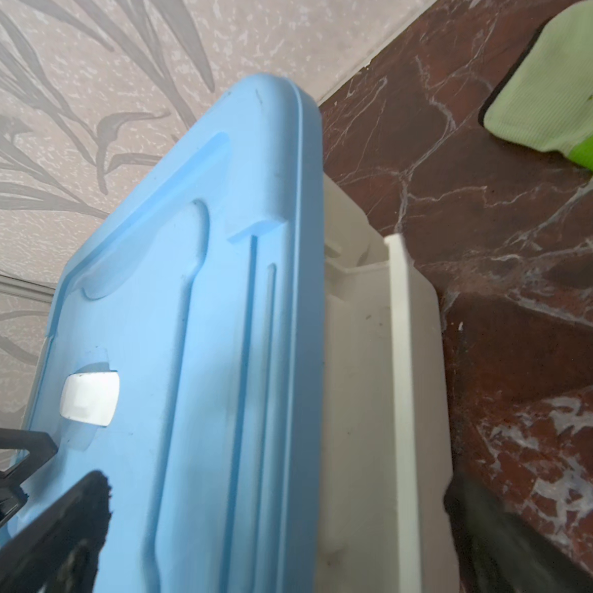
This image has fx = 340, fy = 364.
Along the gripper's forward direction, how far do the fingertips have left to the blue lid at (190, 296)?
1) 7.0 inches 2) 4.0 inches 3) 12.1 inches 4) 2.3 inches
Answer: 4)
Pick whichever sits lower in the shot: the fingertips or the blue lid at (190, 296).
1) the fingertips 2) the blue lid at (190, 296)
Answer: 1)
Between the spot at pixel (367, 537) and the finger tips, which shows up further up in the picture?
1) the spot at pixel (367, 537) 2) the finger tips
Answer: 2)
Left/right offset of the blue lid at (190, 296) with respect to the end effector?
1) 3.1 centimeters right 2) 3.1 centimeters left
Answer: 2)
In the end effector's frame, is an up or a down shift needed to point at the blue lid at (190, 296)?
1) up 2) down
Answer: 1)
